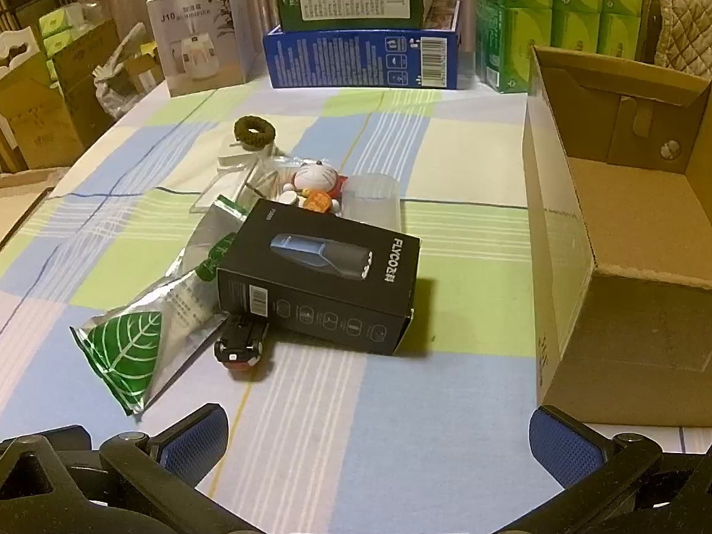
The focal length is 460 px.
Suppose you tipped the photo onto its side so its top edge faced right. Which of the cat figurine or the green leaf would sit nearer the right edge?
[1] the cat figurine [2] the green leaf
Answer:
1
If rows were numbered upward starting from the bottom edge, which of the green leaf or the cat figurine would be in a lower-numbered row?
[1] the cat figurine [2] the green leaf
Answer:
2
